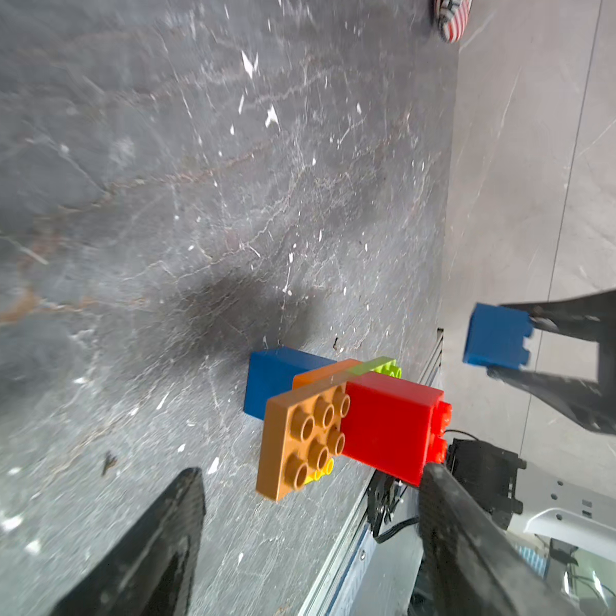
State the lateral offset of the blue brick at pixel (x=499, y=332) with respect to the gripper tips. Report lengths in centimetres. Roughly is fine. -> 11 to the right
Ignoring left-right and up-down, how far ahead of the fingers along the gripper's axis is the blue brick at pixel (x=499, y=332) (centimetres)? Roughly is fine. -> 11
